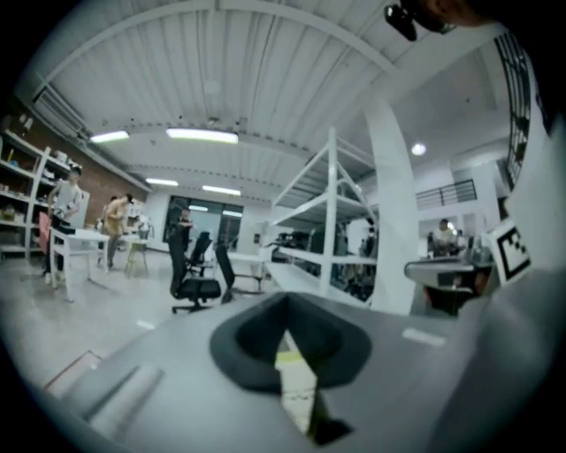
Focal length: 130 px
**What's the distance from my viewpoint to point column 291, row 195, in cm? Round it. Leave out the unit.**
209

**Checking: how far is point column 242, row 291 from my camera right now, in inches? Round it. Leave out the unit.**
40

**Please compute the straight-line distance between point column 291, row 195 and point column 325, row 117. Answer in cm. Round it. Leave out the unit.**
131

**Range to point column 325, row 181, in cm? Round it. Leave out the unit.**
151

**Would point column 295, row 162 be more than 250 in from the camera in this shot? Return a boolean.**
False

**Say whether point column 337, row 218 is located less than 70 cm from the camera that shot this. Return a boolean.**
False

